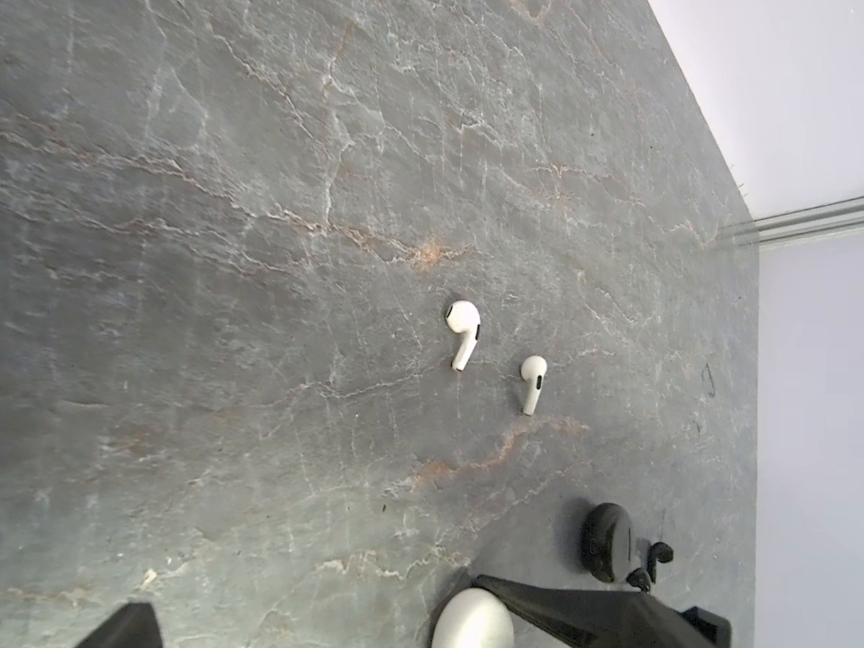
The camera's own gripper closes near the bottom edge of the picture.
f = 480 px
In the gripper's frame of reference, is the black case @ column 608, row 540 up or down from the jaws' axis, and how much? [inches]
down: 6.0 inches
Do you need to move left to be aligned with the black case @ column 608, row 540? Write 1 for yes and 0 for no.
0
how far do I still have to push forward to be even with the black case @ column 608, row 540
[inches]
roughly 6.7 inches
